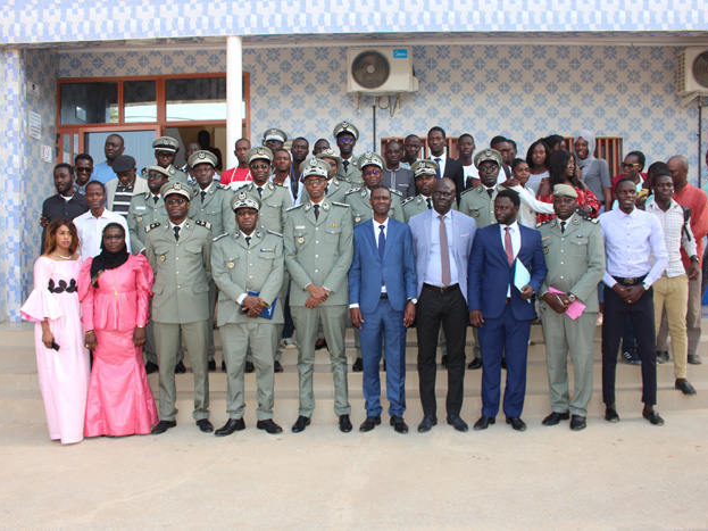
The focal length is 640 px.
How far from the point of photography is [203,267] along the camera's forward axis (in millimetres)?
5402

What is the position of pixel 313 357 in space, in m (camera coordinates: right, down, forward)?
(-0.34, 0.76, 5.26)

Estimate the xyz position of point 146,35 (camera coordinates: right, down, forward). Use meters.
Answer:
(-2.33, -2.57, 7.09)

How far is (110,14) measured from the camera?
7.12 m

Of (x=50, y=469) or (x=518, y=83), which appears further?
(x=518, y=83)

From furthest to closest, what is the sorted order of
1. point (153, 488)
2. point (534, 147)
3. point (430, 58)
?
1. point (430, 58)
2. point (534, 147)
3. point (153, 488)

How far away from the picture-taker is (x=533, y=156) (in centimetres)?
667

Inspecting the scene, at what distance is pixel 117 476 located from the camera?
4.22 m

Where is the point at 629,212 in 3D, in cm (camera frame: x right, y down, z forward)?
(233, -45, 546)

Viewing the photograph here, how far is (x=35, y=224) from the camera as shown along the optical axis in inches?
305

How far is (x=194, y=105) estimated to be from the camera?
29.8 feet

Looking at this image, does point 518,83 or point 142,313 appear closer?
point 142,313

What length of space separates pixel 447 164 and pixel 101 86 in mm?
5432

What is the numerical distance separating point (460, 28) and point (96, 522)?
590 cm

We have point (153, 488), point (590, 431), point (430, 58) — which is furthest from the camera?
point (430, 58)

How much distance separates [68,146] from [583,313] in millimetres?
7313

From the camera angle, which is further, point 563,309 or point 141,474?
point 563,309

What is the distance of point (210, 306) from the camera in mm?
5781

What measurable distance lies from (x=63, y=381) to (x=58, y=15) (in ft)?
14.4

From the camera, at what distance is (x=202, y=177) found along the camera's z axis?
6238 mm

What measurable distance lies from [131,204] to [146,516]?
10.7 ft

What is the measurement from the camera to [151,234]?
5284 mm

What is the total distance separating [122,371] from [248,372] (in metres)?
1.17
